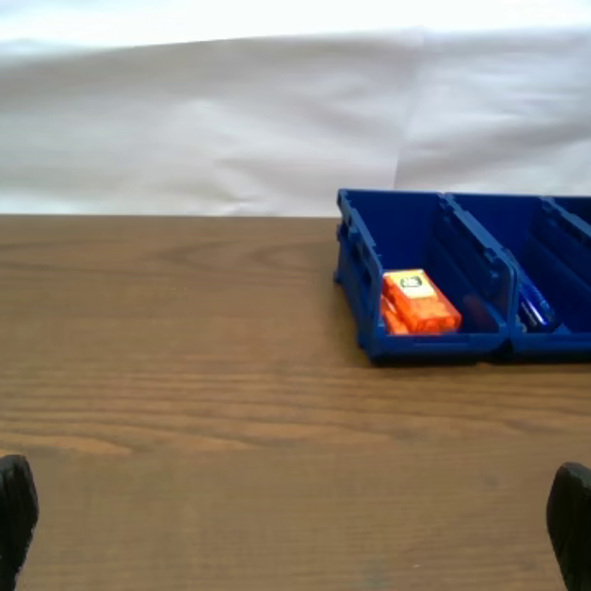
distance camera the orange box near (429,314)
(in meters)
The orange box near (429,314) sits about 0.384 meters away.

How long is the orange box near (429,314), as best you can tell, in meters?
0.062 meters end to end.

